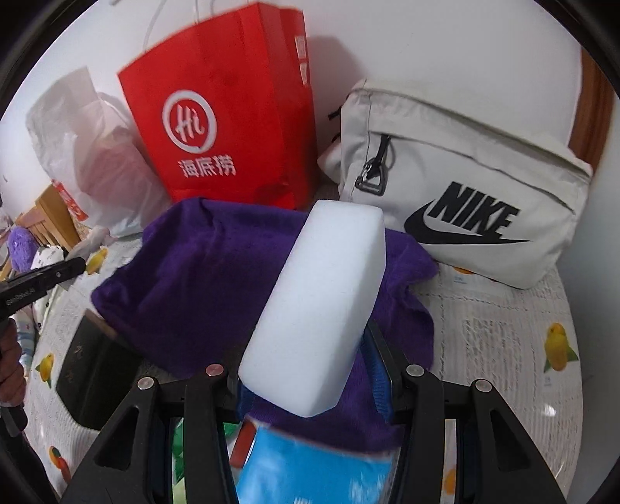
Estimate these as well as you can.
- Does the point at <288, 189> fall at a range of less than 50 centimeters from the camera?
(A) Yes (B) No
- (A) Yes
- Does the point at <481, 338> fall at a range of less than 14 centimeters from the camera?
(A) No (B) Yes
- (A) No
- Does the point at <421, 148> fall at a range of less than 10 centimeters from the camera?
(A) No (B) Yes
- (A) No
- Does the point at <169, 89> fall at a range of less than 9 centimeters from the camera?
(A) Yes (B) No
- (B) No
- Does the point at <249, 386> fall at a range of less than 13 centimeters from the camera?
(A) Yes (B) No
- (A) Yes
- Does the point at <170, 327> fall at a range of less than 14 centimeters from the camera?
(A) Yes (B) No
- (B) No
